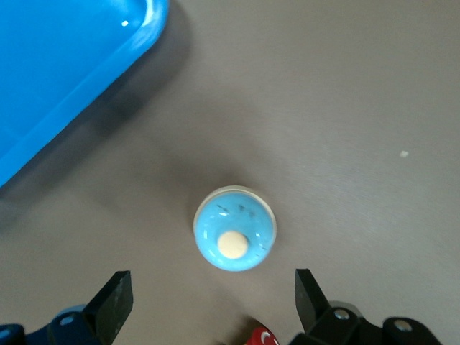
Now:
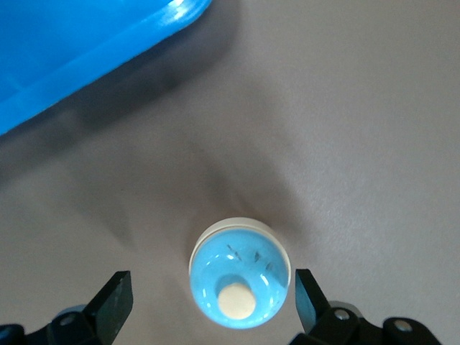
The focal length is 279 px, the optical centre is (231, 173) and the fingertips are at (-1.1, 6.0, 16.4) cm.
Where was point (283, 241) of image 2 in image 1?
[265, 197]
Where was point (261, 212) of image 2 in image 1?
[242, 178]
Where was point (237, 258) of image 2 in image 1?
[226, 213]
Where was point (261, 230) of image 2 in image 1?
[244, 191]
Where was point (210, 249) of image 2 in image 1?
[206, 212]
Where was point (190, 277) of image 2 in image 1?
[195, 236]
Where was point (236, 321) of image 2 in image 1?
[237, 261]
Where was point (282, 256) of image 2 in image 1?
[263, 206]
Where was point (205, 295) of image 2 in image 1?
[208, 246]
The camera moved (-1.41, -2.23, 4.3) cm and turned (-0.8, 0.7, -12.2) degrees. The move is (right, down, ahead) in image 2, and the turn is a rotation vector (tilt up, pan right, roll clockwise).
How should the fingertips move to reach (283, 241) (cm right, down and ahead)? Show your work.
Same point in image 1: (265, 197)
Lens distortion: small
Corrected for the turn = (265, 197) rotated by (0.8, -0.7, 12.2) degrees = (256, 199)
Parallax in y = 199 - 241 = -42 px
Pixels from centre = 199 - 173 = 26 px
Depth = (focal length * move down - pixels from centre * move ahead) / parallax = (279 * (-2.23) - 26 * 4.3) / (-42) = (-622.17 - 111.8) / (-42) = -733.97 / (-42) = 17.5 cm
Right of the camera = (x - centre x) * depth / focal length = (283 - 231) * 17.5 / 279 = 3.3 cm
Down from the camera = (y - centre y) * depth / focal length = (241 - 173) * 17.5 / 279 = 4.3 cm
From the fingertips = (right, down, depth) - fingertips = (3.3, 4.3, 17.5) - (-1.1, 6.0, 16.4) = (4.4, -1.7, 1.1) cm
Would closing now pinch that exact spot? maybe
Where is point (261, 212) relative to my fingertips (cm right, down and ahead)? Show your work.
Same point in image 1: (242, 178)
Lens distortion: small
Corrected for the turn = (242, 178) rotated by (0.8, -0.7, 12.2) degrees = (238, 176)
Parallax in y = 176 - 212 = -36 px
Pixels from centre = 176 - 173 = 3 px
Depth = (focal length * move down - pixels from centre * move ahead) / parallax = (279 * (-2.23) - 3 * 4.3) / (-36) = (-622.17 - 12.9) / (-36) = -635.07 / (-36) = 17.6 cm
Right of the camera = (x - centre x) * depth / focal length = (261 - 231) * 17.6 / 279 = 1.9 cm
Down from the camera = (y - centre y) * depth / focal length = (212 - 173) * 17.6 / 279 = 2.5 cm
From the fingertips = (right, down, depth) - fingertips = (1.9, 2.5, 17.6) - (-1.1, 6.0, 16.4) = (3.0, -3.5, 1.2) cm
Would closing now pinch that exact spot? no
